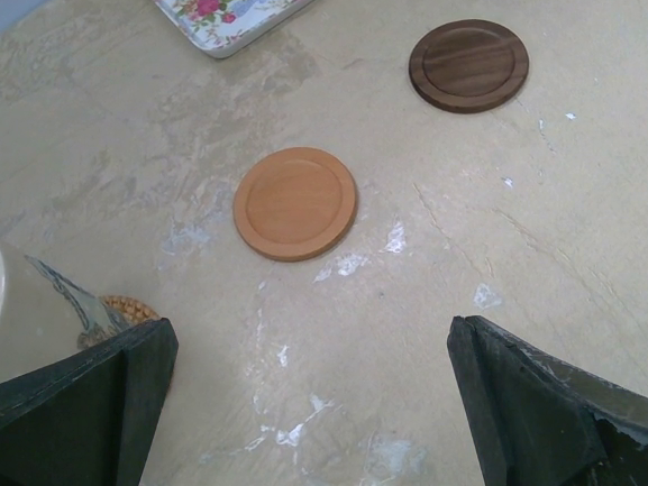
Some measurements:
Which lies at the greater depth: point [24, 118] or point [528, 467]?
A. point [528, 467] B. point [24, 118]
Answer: B.
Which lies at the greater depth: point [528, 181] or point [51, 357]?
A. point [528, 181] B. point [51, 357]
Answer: A.
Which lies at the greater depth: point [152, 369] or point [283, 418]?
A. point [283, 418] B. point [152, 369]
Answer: A.
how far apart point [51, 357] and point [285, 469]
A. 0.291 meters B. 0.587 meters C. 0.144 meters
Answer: C.
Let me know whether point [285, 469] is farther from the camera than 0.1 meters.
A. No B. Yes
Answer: B.
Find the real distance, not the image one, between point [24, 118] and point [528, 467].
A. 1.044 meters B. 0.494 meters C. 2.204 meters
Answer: B.
